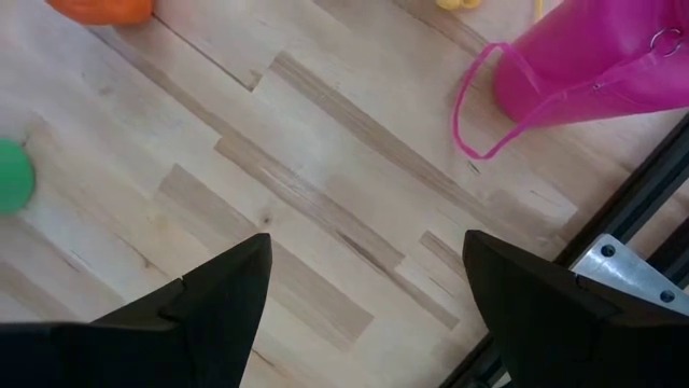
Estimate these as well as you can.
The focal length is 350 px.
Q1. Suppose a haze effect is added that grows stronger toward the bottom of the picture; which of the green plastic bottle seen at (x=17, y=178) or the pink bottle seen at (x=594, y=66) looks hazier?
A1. The green plastic bottle

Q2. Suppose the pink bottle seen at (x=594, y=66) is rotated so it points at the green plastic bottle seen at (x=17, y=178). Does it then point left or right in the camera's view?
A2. Left

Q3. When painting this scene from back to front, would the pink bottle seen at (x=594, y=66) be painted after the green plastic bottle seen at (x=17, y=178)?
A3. Yes

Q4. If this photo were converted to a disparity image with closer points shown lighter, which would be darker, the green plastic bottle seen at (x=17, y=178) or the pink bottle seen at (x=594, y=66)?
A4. The green plastic bottle

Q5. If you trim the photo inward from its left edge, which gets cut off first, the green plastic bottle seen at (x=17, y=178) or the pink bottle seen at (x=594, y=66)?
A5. The green plastic bottle

